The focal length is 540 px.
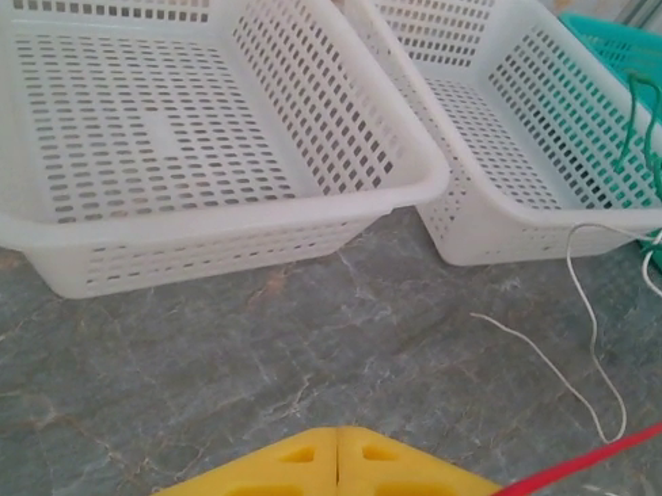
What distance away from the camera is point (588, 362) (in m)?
0.420

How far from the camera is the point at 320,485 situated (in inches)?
2.73

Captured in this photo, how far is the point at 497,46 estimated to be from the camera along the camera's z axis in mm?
628

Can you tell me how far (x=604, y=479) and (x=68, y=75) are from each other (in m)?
0.490

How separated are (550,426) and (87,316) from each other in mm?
312

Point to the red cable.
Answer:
(608, 450)

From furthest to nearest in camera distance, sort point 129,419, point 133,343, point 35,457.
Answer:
point 133,343
point 129,419
point 35,457

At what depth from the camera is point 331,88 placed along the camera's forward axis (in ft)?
1.338

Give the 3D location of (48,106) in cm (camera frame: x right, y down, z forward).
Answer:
(-20.7, -10.4, 38.8)

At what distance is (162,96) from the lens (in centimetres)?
43.6

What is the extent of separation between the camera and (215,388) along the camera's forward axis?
0.304m

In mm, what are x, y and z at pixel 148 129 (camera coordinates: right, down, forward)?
(-140, -91, 408)

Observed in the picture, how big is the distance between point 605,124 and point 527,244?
0.696 ft

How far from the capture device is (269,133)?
1.490 ft

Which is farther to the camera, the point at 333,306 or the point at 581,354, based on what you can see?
the point at 581,354

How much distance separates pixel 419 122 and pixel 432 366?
0.165 meters

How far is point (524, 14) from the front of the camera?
60.3cm

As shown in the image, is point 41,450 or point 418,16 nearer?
point 41,450
